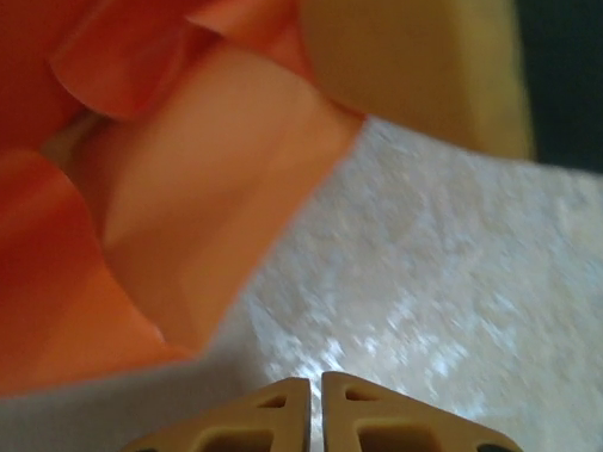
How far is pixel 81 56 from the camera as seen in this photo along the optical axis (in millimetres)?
72

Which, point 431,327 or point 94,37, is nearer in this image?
point 94,37

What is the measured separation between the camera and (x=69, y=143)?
8.3 centimetres

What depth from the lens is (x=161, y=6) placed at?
0.07 metres

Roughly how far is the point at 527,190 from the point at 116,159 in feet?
0.43

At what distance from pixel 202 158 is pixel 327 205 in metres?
0.06

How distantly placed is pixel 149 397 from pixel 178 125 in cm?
6.0

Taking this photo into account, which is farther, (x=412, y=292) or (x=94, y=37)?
(x=412, y=292)

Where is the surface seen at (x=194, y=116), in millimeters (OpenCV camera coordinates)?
(-17, -17, 74)

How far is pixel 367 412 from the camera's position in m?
0.07

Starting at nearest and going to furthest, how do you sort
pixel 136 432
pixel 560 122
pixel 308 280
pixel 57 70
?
pixel 560 122, pixel 57 70, pixel 136 432, pixel 308 280

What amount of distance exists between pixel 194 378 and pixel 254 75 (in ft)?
0.22

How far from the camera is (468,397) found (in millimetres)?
126

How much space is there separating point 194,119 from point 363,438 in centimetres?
5.5

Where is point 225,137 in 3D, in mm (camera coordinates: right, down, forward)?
(-12, -14, 73)

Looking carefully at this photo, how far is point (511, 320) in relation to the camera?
0.14m

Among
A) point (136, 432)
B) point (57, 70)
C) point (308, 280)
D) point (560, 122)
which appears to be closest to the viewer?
point (560, 122)

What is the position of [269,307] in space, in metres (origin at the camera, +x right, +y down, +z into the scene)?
(-0.008, 0.020, 0.113)

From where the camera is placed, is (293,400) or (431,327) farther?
(431,327)

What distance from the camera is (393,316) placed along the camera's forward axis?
124 millimetres

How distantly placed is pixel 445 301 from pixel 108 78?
0.10 metres

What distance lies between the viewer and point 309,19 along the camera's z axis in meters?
0.07

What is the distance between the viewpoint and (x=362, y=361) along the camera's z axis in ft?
0.39
